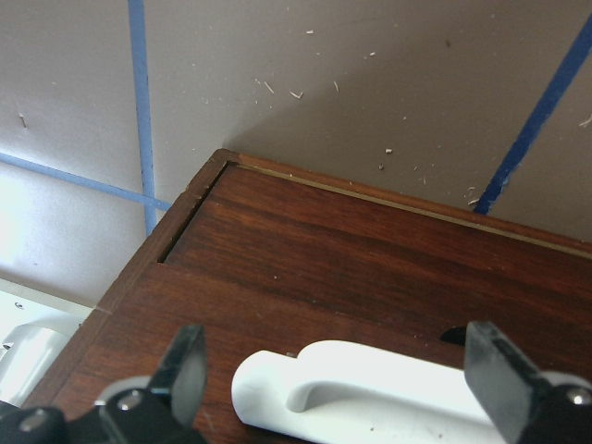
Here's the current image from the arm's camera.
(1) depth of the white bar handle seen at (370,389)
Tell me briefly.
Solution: Roughly 15.8 cm from the viewpoint.
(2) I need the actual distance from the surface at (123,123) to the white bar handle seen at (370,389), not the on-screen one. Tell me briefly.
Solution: Around 25.2 cm.
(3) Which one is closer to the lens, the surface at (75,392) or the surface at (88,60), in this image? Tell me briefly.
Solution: The surface at (75,392), by the look of it.
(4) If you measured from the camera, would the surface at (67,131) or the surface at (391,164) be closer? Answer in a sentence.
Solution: The closer one is the surface at (391,164).
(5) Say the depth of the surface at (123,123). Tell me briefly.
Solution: Looks like 30.9 cm.
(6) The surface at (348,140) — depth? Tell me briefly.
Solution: Around 27.6 cm.
